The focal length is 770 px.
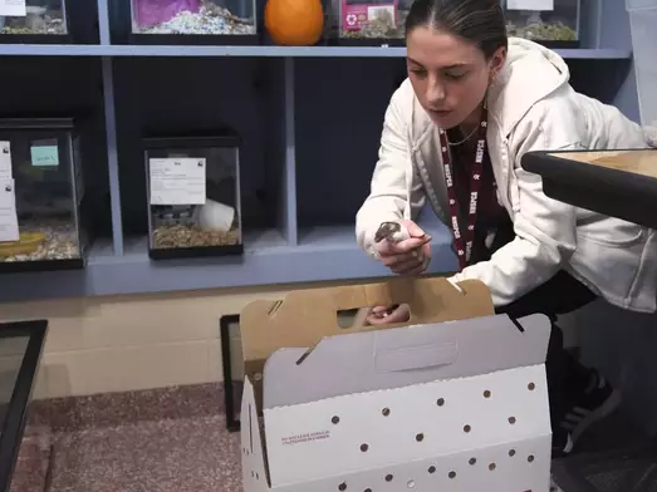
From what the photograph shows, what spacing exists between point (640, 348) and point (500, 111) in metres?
0.66

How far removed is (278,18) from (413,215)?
0.47 meters

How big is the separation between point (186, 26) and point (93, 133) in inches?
15.4

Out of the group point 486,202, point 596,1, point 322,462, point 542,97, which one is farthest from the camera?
point 596,1

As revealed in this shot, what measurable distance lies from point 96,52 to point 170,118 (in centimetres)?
39

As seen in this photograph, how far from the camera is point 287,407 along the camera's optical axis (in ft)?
2.74

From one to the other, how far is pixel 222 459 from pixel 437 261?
0.61 meters

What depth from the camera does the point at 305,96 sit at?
181 centimetres

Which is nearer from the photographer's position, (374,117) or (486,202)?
(486,202)

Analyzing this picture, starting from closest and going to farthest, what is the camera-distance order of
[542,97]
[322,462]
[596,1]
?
[322,462]
[542,97]
[596,1]

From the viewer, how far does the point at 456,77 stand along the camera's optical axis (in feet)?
3.80

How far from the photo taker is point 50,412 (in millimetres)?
1581

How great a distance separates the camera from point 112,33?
1.69 metres

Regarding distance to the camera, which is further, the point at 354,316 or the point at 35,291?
the point at 35,291

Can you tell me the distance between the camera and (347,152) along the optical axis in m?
1.86

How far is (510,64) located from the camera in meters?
1.27

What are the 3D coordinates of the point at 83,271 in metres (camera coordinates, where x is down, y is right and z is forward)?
(0.05, -0.48, 1.52)

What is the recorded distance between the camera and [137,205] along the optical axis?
5.87 feet

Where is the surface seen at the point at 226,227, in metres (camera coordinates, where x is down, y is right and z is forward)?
(-0.04, -0.21, 1.60)

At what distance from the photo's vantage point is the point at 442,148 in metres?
1.35

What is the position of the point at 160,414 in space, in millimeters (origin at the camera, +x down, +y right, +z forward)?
(367, -366, 1676)

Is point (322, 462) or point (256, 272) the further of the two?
point (256, 272)

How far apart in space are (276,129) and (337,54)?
0.28 metres
